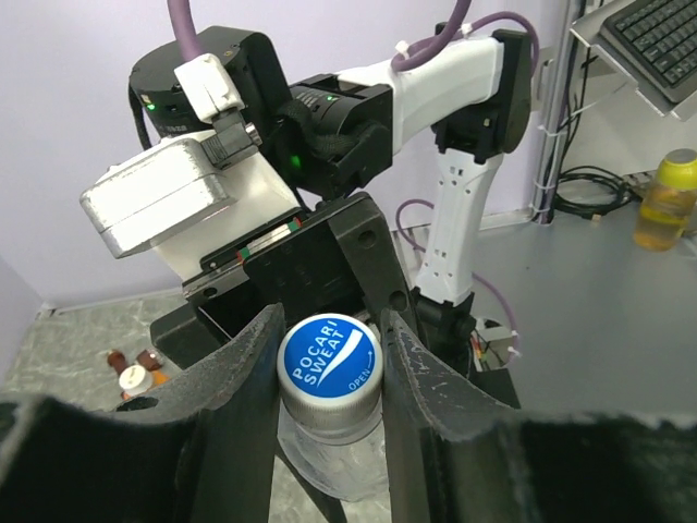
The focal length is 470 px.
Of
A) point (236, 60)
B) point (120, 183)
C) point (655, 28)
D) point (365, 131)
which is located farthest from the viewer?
point (655, 28)

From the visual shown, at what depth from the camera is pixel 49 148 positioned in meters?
0.739

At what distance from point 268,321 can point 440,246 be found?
47.2cm

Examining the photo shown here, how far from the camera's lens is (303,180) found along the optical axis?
0.993 feet

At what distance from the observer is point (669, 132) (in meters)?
1.074

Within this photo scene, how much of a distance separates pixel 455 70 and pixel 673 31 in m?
0.464

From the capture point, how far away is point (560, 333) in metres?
0.719

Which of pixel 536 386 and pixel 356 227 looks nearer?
pixel 356 227

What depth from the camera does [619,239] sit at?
840 mm

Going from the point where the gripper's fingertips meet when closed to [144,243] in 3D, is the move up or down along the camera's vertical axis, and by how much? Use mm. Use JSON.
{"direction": "up", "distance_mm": 24}

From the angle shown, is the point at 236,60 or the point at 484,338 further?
the point at 484,338

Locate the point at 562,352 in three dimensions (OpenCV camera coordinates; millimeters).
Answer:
(321, 136, 696)

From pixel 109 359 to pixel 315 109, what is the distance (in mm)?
676

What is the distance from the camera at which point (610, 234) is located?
2.784 ft

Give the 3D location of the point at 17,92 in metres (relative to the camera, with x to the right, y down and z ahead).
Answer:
(-0.474, -0.243, 0.676)

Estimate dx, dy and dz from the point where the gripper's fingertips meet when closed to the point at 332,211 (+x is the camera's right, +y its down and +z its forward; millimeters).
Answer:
(-3, -39, 46)

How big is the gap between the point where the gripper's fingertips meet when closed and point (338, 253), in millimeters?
61

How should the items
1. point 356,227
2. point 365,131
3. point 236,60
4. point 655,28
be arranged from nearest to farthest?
point 356,227 < point 236,60 < point 365,131 < point 655,28

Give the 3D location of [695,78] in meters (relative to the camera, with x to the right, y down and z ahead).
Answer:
(0.461, -0.242, 0.611)

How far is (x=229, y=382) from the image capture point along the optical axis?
0.271 feet

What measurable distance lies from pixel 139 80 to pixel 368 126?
5.43 inches

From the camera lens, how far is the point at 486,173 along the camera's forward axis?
51.1 centimetres

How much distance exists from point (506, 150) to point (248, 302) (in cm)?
38.3

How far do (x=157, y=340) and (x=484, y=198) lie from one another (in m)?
0.437

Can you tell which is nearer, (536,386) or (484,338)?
(536,386)

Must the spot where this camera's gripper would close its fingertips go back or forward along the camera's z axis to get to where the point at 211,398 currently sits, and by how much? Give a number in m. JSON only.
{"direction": "back", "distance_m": 0.071}

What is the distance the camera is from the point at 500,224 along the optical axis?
906 millimetres
